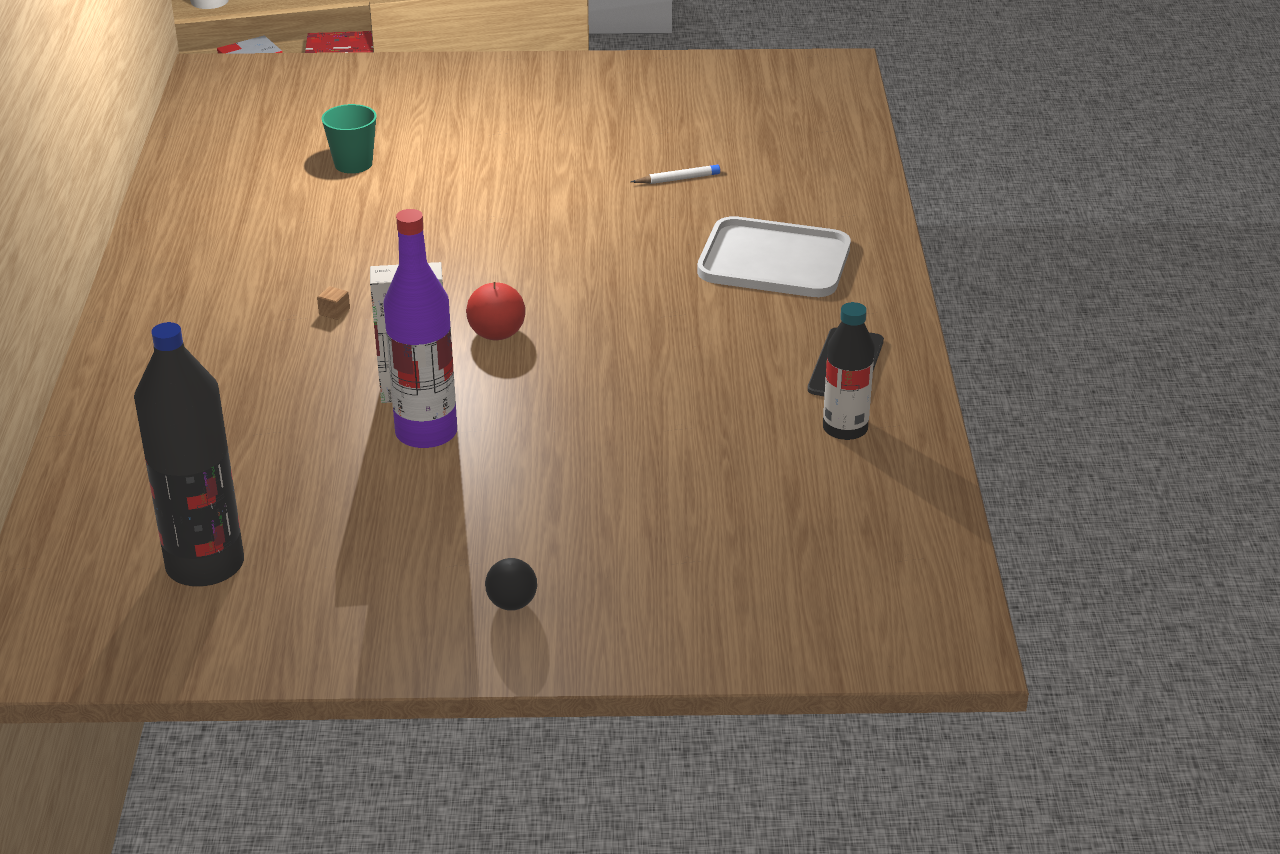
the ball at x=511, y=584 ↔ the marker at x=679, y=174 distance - 0.97 m
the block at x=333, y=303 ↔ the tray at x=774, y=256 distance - 0.60 m
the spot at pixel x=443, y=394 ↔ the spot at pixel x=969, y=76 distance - 2.60 m
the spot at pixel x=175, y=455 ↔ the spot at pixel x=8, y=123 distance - 0.51 m
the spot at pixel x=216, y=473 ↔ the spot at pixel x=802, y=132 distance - 1.25 m
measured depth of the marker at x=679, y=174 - 2.99 m
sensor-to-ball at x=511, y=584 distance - 2.20 m
